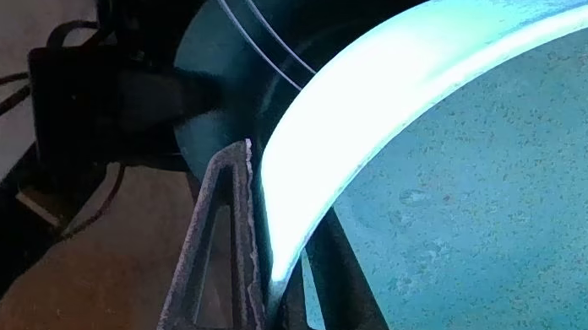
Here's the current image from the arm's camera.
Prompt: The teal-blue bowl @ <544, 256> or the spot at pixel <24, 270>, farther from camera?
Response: teal-blue bowl @ <544, 256>

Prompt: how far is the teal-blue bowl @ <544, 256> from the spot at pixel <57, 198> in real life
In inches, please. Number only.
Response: 6

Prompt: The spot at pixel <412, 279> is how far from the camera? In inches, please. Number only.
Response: 7

